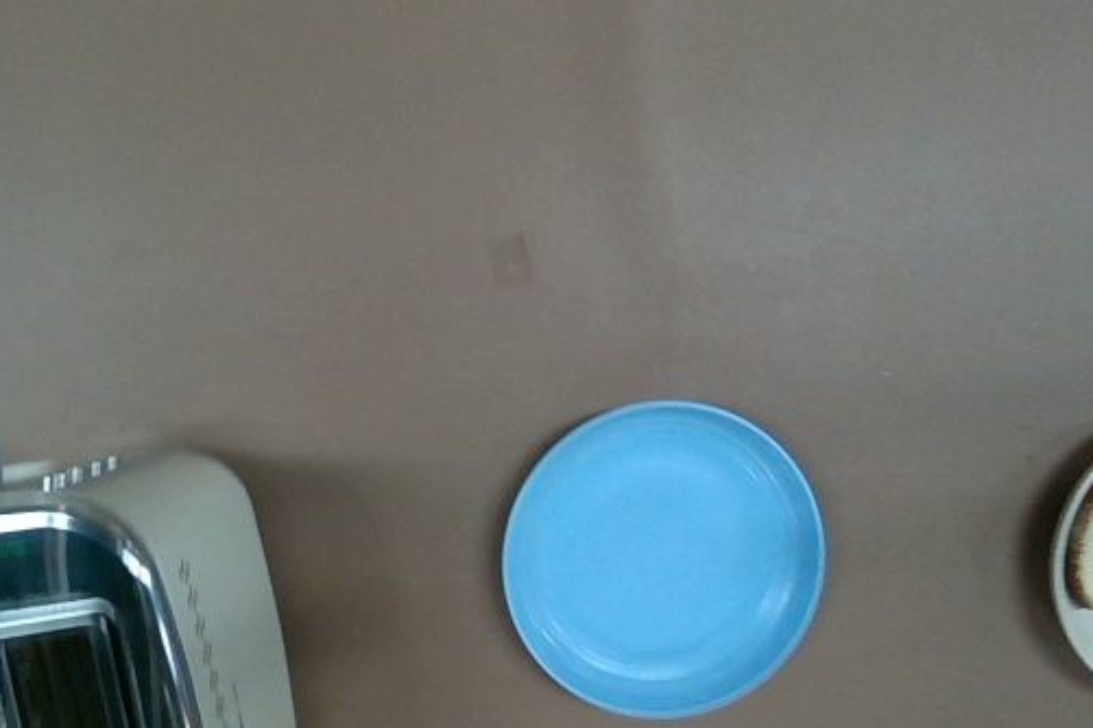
Q1. To centre the toaster, which direction would be productive to pan, right or left?
A1. left

Q2. Suppose the image were accidentally flipped left-to-right. On which side of centre would the toaster then be, left or right?
A2. right

